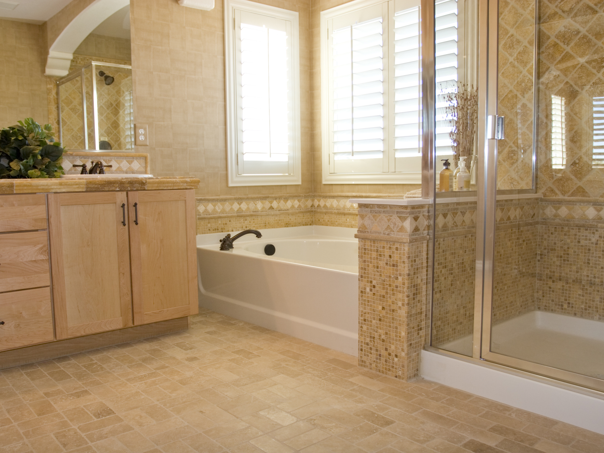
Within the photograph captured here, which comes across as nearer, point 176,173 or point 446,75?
point 446,75

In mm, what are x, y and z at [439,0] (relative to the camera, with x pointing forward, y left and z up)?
(2104, -552, 907)

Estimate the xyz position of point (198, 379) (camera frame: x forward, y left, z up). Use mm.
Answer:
(2237, 450, -661)

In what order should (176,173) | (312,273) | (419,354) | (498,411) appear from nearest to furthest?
(498,411), (419,354), (312,273), (176,173)

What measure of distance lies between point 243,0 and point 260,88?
624 mm

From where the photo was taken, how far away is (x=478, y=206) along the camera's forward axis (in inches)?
80.8

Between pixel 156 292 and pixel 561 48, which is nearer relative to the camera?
pixel 561 48

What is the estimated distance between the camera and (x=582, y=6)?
186cm

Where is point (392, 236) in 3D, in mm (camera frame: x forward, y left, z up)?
(2173, -377, -41)

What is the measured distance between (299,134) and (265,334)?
1820mm

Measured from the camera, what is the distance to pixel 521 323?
202 cm

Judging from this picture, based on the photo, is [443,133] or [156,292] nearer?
[443,133]

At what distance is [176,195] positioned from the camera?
2782 millimetres

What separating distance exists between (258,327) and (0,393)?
1.35 m

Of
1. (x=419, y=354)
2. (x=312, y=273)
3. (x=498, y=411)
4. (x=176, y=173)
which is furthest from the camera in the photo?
(x=176, y=173)

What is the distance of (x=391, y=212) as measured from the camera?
2173 mm

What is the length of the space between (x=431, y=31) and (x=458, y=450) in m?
1.57

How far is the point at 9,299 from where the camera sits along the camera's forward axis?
7.48ft

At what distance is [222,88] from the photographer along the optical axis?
145 inches

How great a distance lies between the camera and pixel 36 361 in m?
2.47

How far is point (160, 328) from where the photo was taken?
2.87m

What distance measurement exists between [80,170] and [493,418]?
2523 mm

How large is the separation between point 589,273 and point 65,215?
87.8 inches
